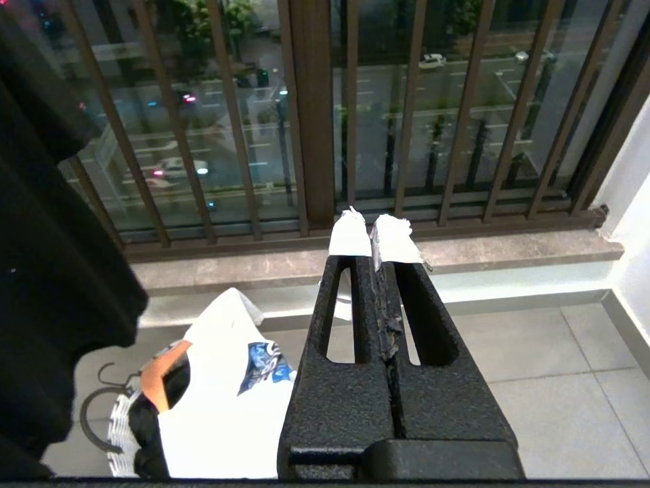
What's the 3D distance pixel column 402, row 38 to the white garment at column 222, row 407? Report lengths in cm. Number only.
81.5
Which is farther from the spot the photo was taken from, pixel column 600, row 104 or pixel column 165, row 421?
pixel column 600, row 104
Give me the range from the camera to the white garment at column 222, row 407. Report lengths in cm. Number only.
87.5
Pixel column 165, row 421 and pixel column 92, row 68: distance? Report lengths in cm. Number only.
71.4
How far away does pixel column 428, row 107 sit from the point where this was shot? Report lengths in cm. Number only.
97.4
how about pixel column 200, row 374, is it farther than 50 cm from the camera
yep
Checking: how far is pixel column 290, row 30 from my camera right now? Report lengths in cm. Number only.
82.7
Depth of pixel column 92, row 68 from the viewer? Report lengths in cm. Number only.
86.1
